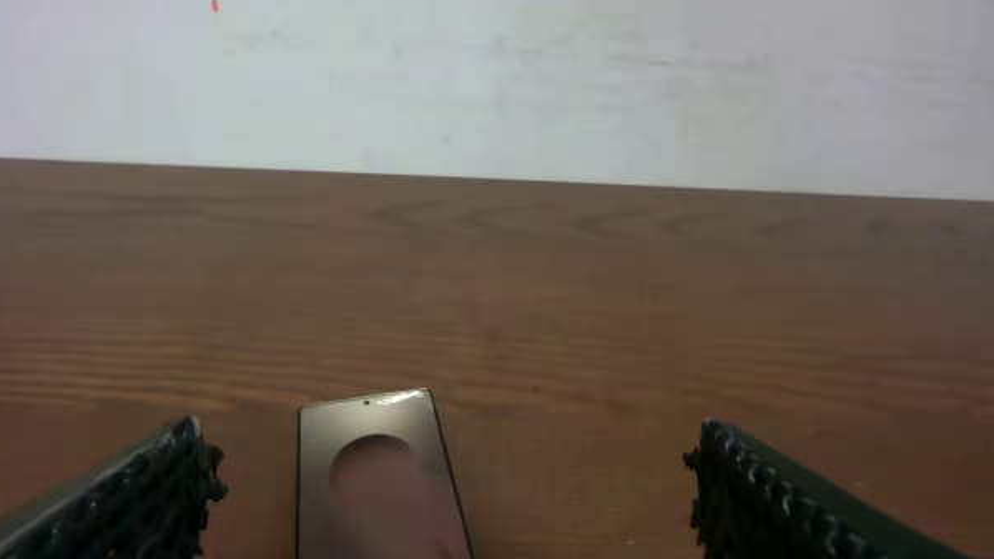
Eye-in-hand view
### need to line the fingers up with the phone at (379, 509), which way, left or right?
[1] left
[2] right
1

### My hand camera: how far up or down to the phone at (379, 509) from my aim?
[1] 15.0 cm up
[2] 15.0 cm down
2

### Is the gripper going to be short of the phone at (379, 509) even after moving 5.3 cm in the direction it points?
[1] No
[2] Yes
2

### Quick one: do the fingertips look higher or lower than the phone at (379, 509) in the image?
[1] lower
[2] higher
2

